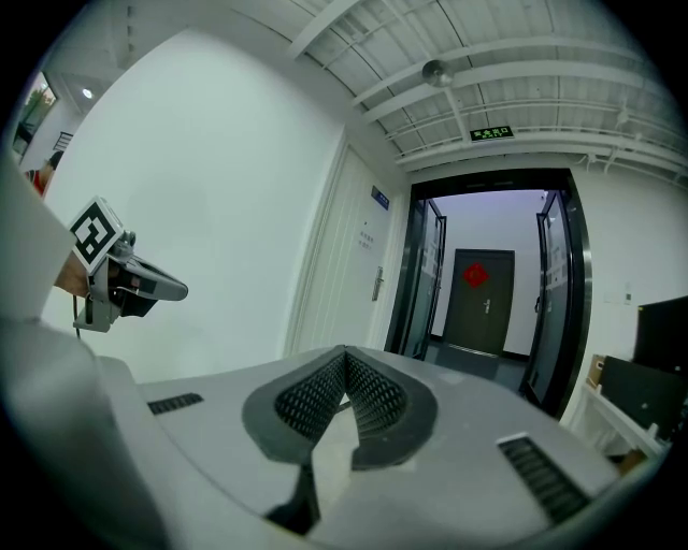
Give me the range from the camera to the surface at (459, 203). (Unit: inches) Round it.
roughly 146 inches
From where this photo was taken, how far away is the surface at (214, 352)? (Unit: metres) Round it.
roughly 0.60 metres
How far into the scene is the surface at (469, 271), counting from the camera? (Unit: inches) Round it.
roughly 131 inches
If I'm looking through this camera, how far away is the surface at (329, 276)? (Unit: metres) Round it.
roughly 1.11 metres
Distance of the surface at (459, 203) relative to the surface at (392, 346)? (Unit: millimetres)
roughly 4219 millimetres
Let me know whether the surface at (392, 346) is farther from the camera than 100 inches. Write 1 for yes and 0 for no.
0
